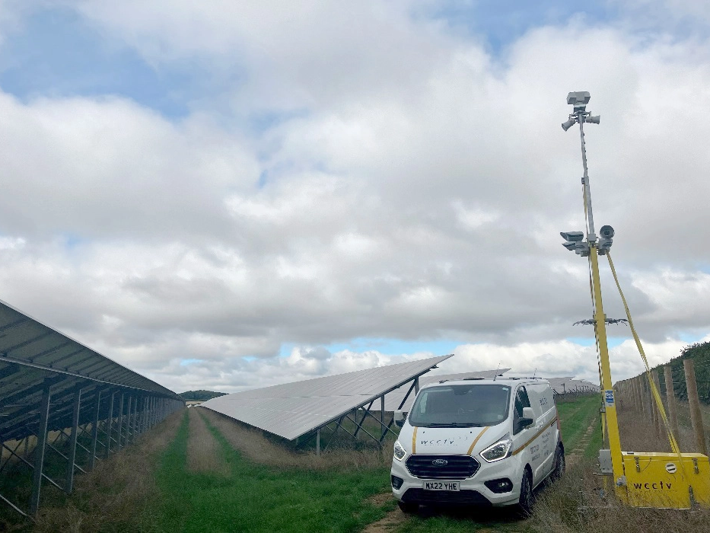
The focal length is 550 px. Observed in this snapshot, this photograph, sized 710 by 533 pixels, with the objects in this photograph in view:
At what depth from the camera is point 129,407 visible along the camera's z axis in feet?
92.4

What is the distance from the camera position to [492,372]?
34962 mm

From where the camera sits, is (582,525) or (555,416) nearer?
(582,525)

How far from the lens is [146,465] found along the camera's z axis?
58.3ft

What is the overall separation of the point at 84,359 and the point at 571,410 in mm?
38769

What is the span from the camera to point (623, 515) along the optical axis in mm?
7104

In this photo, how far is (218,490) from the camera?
13253 millimetres

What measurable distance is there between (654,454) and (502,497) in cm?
237

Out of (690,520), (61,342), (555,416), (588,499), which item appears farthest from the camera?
(555,416)

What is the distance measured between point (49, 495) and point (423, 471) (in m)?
9.69

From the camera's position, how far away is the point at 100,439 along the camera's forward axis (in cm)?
3069

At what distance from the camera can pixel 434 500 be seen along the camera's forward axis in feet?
29.8

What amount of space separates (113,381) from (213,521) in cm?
1012

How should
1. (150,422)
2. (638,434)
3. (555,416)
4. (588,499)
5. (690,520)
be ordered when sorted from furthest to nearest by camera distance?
(150,422) > (638,434) > (555,416) > (588,499) > (690,520)

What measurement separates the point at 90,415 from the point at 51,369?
16.6m

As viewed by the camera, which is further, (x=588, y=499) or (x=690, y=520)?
(x=588, y=499)

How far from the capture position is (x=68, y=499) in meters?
12.2

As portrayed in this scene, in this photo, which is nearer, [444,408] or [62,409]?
[444,408]

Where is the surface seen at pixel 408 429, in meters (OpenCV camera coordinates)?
(0.99, 3.04, 10.27)

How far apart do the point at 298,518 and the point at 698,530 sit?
6249 millimetres

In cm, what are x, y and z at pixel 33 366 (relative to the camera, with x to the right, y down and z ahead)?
(-568, 177, 963)

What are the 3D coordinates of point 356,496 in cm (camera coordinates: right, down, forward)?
(3, 489, 1164)

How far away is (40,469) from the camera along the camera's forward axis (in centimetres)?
1138
